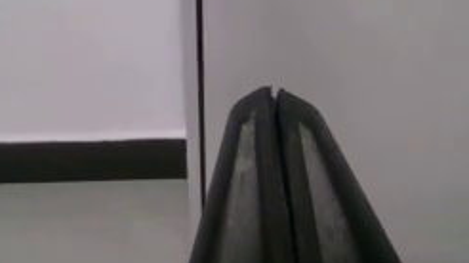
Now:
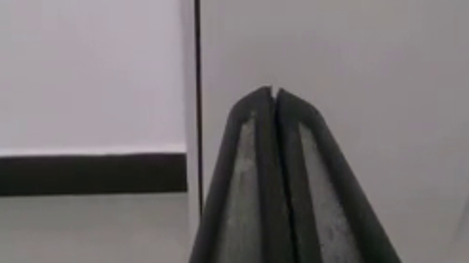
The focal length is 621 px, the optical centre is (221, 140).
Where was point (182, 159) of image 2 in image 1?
[182, 145]
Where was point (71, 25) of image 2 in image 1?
[58, 4]
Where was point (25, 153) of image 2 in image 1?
[13, 139]
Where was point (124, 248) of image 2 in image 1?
[121, 242]
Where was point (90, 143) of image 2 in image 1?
[83, 129]
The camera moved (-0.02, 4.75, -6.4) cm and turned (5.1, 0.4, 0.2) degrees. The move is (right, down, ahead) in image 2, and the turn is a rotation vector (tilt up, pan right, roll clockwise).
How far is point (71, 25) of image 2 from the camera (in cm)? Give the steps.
In image 1: (58, 4)
Lens distortion: small
With the camera's turn undone = (58, 4) rotated by (-5.1, -0.4, -0.2) degrees = (56, 61)
Shift in y = 61 - 25 = 36 px
Pixels from centre = 61 - 140 = -79 px
Depth = (focal length * move down - pixels from centre * move ahead) / shift = (621 * 4.75 - (-79) * (-6.4)) / 36 = (2949.75 - 505.6) / 36 = 2444.15 / 36 = 67.9 cm
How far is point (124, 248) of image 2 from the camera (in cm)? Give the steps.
In image 1: (121, 242)
Lens distortion: small
With the camera's turn undone = (121, 242) rotated by (-5.1, -0.4, -0.2) degrees = (115, 300)
Shift in y = 300 - 248 = 52 px
Pixels from centre = 300 - 140 = 160 px
Depth = (focal length * move down - pixels from centre * move ahead) / shift = (621 * 4.75 - 160 * (-6.4)) / 52 = (2949.75 - (-1024)) / 52 = 3973.75 / 52 = 76.4 cm
